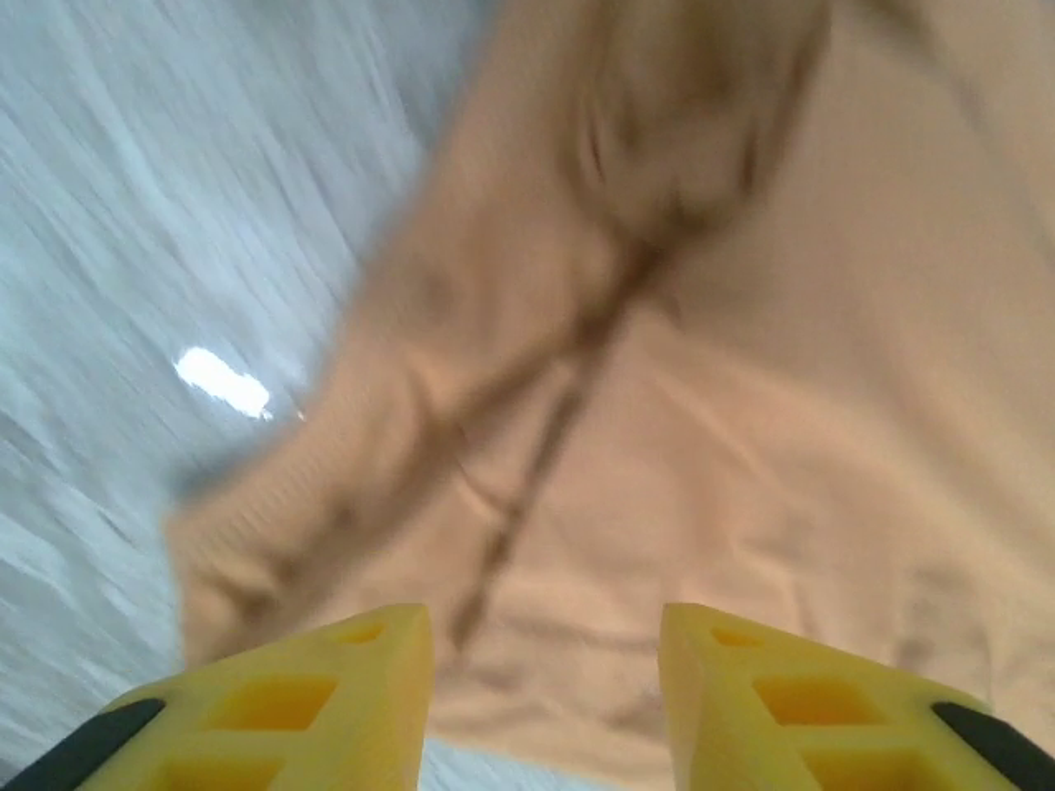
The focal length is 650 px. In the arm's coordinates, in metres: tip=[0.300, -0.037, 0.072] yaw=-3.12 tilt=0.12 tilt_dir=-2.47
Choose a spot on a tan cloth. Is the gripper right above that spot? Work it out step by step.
Tan cloth: pixel (701, 330)
Spot straight below the gripper: (519, 456)
Error right in the picture ≈ 0.040 m
Error up in the picture ≈ 0.028 m
Picture right, in the arm's axes = (cos(yaw), sin(yaw)) = (cos(-3.12), sin(-3.12)) = (-1.000, -0.022)
Picture up, in the arm's axes = (-sin(yaw), cos(yaw)) = (0.022, -1.000)
Move = error right * picture right + error up * picture up = 0.040 * (-1.000, -0.022) + 0.028 * (0.022, -1.000) = (-0.039, -0.029) m
New position = tip + move = (0.300, -0.037) + (-0.039, -0.029) = (0.261, -0.066) m
Length of the move = sqrt((-0.039)^2 + (-0.029)^2) = 0.049 m
Lined up (within 0.02 m)? 0.049 >= 0.02, so no
